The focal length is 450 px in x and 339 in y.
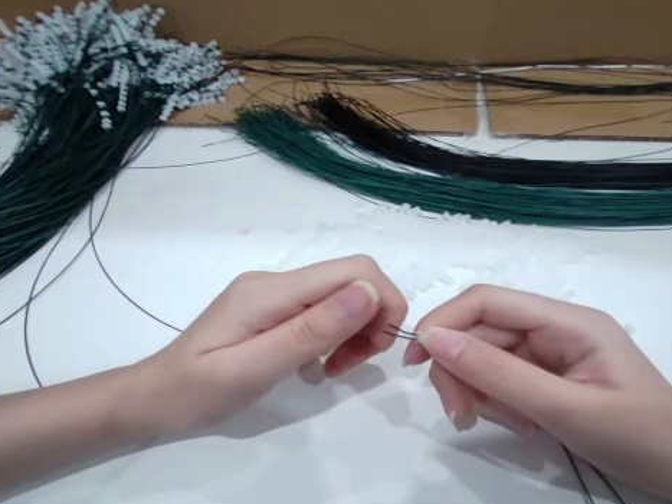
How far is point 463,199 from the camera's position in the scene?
1.014ft

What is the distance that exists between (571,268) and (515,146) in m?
0.161

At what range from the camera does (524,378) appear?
0.434 ft

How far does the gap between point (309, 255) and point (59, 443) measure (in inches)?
6.96

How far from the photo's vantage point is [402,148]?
1.203 feet

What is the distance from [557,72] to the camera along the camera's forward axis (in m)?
0.471

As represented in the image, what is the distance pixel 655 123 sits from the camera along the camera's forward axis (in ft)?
1.261

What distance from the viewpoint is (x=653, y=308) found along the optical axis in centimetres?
23.1

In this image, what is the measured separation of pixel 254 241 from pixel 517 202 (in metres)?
0.174

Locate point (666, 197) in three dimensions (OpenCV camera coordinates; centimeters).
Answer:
(21.6, -4.6, 30.2)

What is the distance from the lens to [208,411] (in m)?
0.149

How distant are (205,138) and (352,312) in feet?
1.073

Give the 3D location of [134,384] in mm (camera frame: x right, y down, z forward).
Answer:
(-75, 66, 163)

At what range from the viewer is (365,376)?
209 millimetres

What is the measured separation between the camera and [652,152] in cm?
35.6

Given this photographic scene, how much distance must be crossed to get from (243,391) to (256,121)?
1.074 ft

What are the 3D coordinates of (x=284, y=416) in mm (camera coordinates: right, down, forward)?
(-24, 100, 194)

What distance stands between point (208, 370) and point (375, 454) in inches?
3.63
